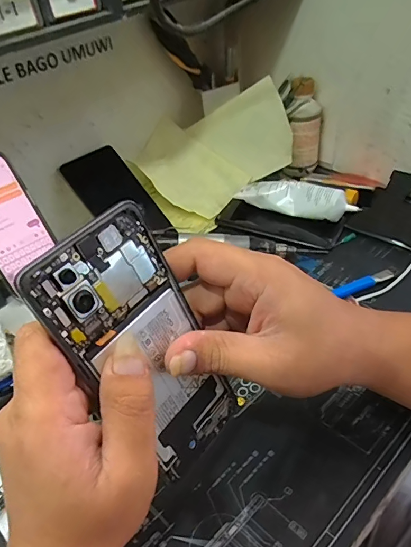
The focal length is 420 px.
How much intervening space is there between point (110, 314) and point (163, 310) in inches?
1.35

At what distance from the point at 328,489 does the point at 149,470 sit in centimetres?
16.7

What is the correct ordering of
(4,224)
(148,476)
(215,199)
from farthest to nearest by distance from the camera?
(215,199), (4,224), (148,476)

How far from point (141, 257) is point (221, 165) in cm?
40.8

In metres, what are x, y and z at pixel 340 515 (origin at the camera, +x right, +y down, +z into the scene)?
(0.098, 0.175, 0.274)

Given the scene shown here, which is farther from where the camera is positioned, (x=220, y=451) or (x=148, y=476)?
(x=220, y=451)

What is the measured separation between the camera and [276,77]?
0.712m

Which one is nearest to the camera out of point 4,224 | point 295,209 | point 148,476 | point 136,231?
point 148,476

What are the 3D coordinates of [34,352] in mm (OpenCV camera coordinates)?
(-77, 38, 189)

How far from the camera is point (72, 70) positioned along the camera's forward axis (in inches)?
20.13

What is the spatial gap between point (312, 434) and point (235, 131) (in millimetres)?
420

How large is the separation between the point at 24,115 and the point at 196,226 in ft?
0.755

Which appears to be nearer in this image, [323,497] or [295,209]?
[323,497]

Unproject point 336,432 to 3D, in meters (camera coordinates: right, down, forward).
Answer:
(0.109, 0.133, 0.325)

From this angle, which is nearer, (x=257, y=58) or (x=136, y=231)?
(x=136, y=231)

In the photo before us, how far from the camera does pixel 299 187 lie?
536 millimetres

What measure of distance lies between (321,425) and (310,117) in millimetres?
427

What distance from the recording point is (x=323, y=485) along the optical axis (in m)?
0.292

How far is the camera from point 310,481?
0.970 feet

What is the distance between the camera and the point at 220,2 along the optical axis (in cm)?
58.4

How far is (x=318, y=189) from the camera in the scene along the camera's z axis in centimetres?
52.7

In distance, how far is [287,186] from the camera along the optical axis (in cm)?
54.0

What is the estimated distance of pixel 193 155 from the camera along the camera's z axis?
0.624 meters
